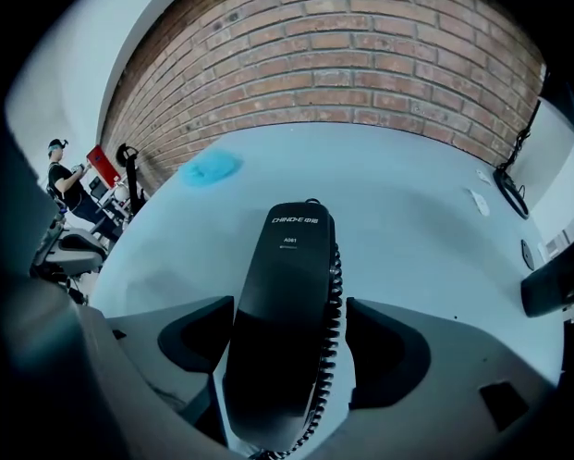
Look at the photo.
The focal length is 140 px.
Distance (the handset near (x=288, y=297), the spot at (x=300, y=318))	1.3cm
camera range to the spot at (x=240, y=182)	25.4cm
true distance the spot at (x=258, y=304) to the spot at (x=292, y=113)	57.2cm
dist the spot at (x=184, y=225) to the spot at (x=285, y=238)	22.0cm
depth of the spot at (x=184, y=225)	21.8cm
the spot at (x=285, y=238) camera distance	9.5cm
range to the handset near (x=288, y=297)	7.4cm
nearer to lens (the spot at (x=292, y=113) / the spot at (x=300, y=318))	the spot at (x=300, y=318)
